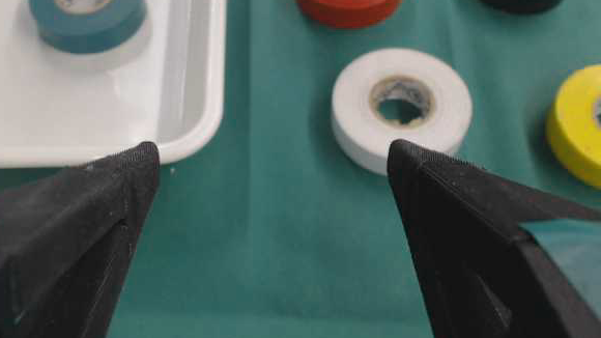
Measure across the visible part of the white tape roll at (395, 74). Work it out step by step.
True span ≈ 7.8 cm
Opposite edges: (333, 125), (466, 88)
Span in the image = sqrt((466 - 333)^2 + (125 - 88)^2) = 138 px
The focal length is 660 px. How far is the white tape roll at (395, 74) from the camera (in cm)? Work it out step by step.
Depth = focal length * true span / span in the image = 660 * 7.8 / 138 = 37.3 cm
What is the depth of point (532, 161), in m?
0.362
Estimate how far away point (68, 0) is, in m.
0.415
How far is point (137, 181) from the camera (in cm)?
14.9
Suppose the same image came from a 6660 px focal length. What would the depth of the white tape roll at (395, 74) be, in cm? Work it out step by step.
Depth = focal length * true span / span in the image = 6660 * 7.8 / 138 = 376.4 cm
